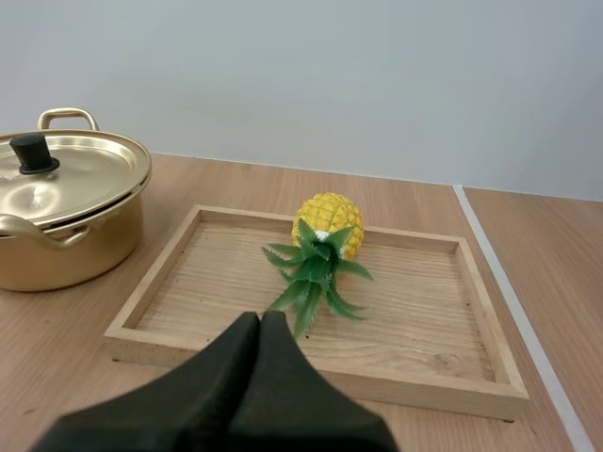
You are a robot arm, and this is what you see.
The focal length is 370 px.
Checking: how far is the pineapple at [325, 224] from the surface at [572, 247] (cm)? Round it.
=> 29 cm
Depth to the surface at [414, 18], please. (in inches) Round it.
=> I'd say 15 in.
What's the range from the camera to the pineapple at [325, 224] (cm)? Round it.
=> I'd estimate 28 cm.
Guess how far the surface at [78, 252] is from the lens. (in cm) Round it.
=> 27 cm or so.
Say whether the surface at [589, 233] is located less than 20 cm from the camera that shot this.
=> No
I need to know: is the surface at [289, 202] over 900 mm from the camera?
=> No
